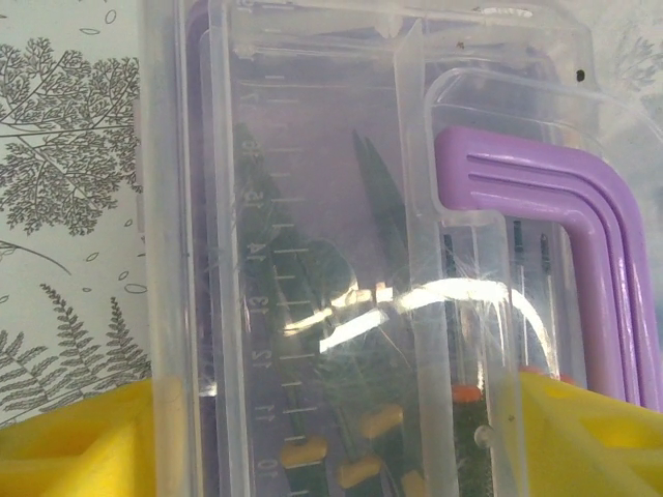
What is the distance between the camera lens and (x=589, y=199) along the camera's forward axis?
4.51 inches

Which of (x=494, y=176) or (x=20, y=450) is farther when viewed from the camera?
(x=494, y=176)

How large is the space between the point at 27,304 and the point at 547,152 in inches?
8.07

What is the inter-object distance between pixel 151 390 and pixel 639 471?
8.4cm

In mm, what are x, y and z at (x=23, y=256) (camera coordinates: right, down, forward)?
(-133, 3, 170)

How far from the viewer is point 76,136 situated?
0.18 m

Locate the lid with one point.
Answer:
(312,207)

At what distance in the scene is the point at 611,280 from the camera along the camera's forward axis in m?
0.12

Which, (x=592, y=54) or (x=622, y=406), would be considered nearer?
(x=622, y=406)

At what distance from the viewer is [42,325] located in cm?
17.1

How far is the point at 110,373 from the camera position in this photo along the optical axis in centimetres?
17.7

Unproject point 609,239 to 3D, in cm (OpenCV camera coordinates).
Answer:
(8.0, -0.3, 11.7)

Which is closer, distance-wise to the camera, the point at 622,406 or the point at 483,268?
the point at 622,406

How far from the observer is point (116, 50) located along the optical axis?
0.19 metres

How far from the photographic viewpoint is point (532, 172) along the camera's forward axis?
0.367ft

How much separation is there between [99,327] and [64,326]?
0.01 meters

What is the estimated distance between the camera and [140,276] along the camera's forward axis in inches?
7.20

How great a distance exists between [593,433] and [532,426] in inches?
0.53
